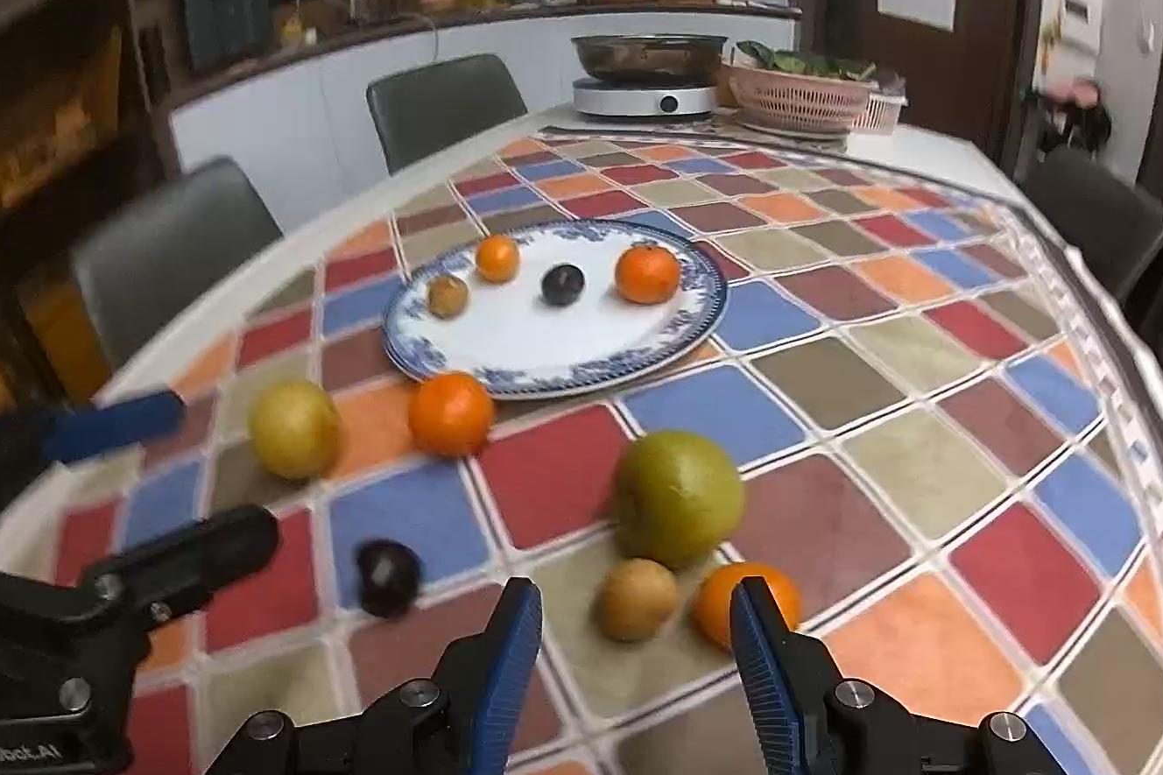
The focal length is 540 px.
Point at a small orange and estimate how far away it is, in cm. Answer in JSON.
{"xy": [449, 410], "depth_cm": 22.2}
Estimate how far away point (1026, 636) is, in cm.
16.7
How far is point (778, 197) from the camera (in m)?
0.486
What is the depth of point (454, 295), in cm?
31.6
